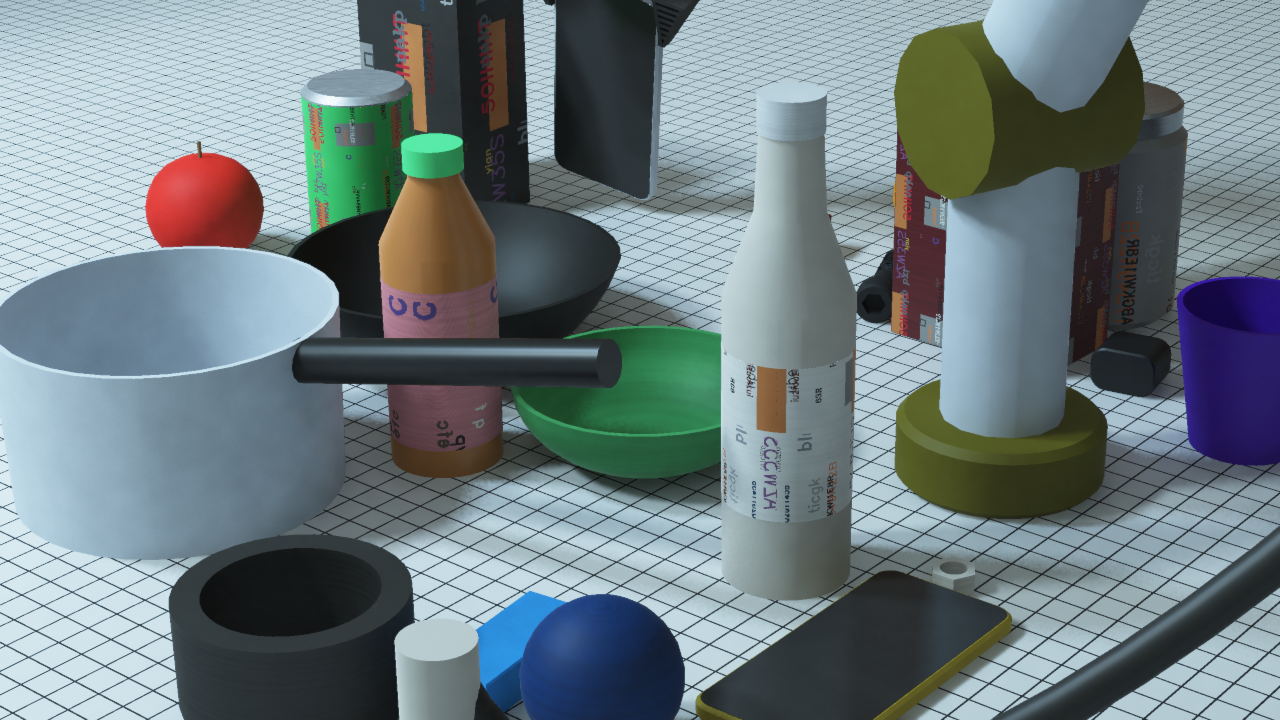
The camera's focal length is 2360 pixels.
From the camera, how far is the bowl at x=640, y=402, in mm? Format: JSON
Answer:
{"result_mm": 1253}
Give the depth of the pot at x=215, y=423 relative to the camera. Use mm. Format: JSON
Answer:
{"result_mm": 1093}
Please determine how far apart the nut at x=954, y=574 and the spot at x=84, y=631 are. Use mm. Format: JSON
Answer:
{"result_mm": 395}
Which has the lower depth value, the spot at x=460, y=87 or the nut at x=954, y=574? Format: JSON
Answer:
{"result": "nut at x=954, y=574"}
